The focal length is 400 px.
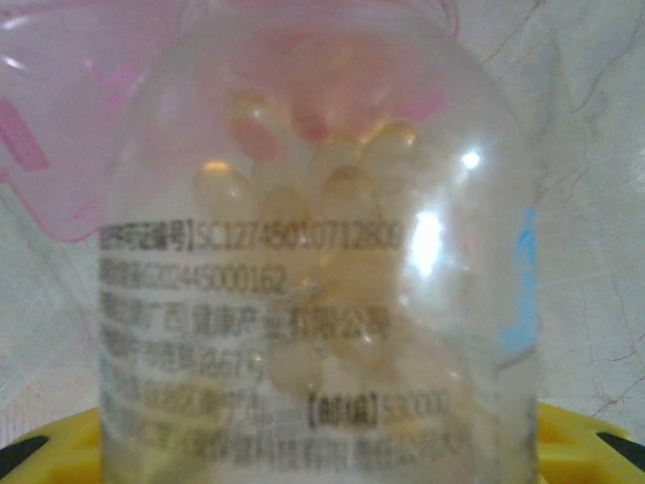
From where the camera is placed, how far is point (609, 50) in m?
0.070

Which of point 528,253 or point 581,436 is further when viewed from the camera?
point 528,253

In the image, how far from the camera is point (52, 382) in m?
0.242

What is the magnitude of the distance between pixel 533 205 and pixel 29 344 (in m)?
0.255

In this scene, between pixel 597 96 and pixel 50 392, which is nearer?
pixel 597 96

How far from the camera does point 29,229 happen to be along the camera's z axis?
154 millimetres

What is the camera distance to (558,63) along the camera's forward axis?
73mm

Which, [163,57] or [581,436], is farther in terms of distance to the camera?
[163,57]

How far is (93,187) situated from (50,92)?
30 mm

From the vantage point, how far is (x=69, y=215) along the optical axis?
0.466 ft

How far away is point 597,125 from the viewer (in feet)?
0.255

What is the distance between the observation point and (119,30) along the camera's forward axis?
0.311ft

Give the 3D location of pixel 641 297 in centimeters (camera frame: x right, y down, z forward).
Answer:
(8.0, 1.3, 9.7)

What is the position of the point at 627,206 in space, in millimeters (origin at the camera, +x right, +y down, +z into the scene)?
(67, -8, 85)

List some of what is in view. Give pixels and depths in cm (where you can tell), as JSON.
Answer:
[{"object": "pink pill box", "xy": [60, 130], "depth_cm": 11.9}, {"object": "clear pill bottle", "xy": [311, 304]}]

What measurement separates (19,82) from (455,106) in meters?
0.120

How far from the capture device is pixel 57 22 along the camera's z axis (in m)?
0.098

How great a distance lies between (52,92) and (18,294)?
123mm
